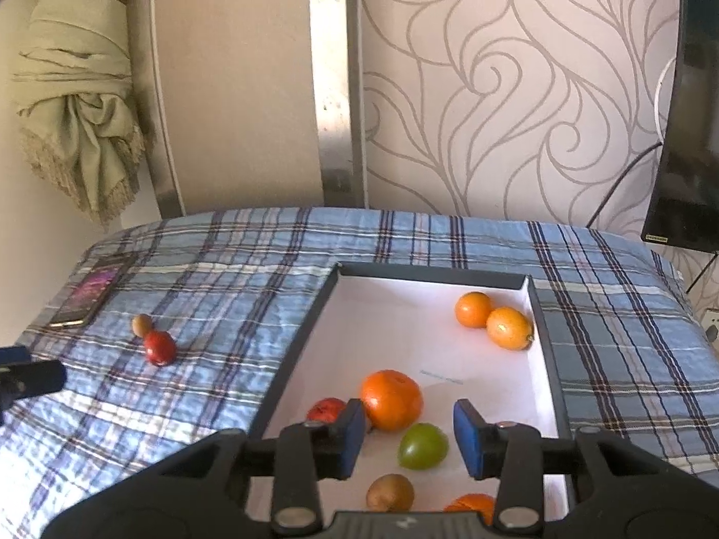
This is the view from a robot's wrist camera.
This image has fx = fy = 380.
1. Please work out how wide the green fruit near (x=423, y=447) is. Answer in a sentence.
The width across the green fruit near (x=423, y=447) works out to 27 millimetres.
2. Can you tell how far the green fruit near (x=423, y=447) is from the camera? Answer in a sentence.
The green fruit near (x=423, y=447) has a depth from the camera of 200 millimetres.
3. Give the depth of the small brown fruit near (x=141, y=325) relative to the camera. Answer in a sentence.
From the viewpoint of this photo, the small brown fruit near (x=141, y=325) is 306 millimetres away.
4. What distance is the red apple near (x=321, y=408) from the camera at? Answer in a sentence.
The scene depth at the red apple near (x=321, y=408) is 215 millimetres.
